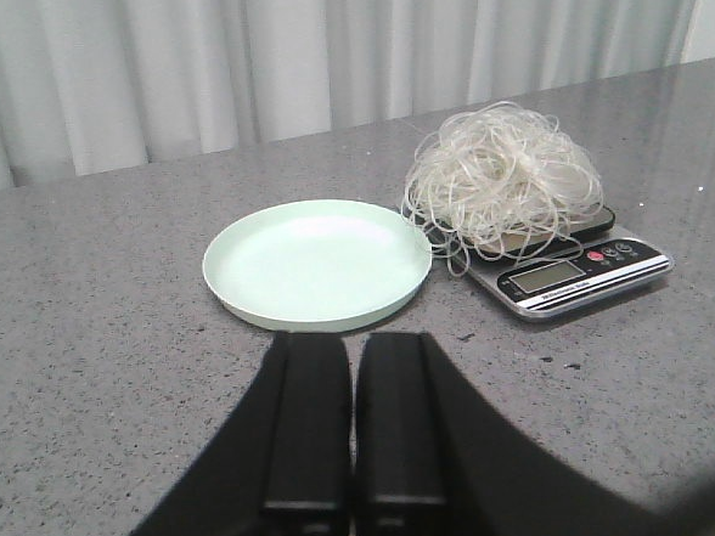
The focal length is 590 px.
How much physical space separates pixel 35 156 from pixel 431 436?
2.380 ft

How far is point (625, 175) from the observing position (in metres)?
0.652

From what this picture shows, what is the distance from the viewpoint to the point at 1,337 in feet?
1.435

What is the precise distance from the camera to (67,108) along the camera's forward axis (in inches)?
25.43

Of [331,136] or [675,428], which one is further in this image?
[331,136]

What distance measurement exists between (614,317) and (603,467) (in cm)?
14.0

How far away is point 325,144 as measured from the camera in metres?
0.767

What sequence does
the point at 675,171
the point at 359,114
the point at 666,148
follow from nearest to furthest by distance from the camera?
the point at 675,171 → the point at 666,148 → the point at 359,114

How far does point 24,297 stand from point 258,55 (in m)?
0.418

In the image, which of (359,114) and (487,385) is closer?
(487,385)

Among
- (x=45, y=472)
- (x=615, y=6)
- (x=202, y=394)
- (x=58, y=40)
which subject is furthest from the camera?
(x=615, y=6)

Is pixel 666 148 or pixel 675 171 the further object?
pixel 666 148

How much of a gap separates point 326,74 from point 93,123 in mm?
289

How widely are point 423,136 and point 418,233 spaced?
30.9 centimetres

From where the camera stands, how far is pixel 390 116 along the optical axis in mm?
846

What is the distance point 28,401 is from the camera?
1.256 feet

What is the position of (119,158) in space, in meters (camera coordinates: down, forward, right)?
(-0.129, 0.697, -0.279)

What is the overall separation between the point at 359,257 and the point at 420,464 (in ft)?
1.408

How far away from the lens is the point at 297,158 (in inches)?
28.47

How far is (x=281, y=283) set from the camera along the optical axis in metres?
0.479

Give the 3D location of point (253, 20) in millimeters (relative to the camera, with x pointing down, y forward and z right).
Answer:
(-305, 722, -128)

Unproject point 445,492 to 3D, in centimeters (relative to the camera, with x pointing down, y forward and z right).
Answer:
(2.9, 7.9, 1.1)

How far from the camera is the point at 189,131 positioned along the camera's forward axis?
29.13 inches
